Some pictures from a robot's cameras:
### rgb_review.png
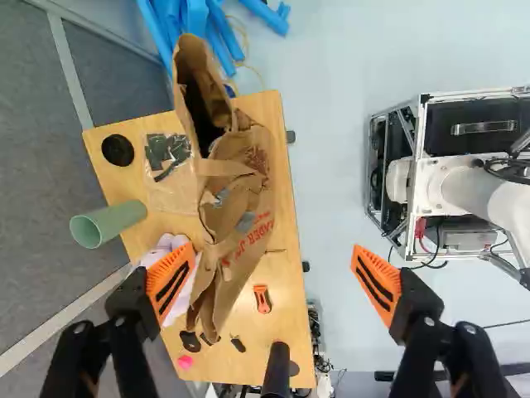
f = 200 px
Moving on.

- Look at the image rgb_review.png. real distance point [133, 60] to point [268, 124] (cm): 82.2
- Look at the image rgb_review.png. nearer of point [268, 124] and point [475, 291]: point [268, 124]
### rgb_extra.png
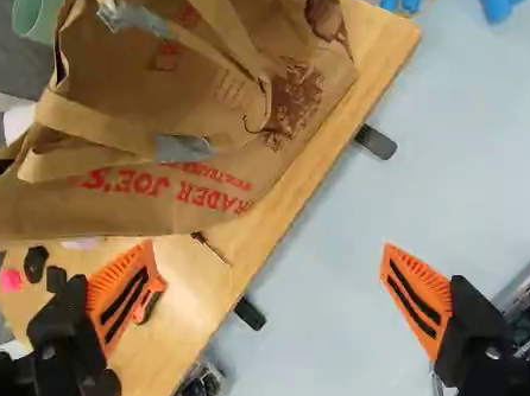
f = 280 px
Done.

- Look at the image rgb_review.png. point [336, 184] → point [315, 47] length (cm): 72.6
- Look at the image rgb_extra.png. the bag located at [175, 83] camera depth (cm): 25.5
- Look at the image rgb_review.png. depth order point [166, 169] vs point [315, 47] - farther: point [315, 47]
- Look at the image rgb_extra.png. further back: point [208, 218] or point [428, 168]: point [428, 168]
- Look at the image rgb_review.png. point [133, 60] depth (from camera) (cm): 84.8
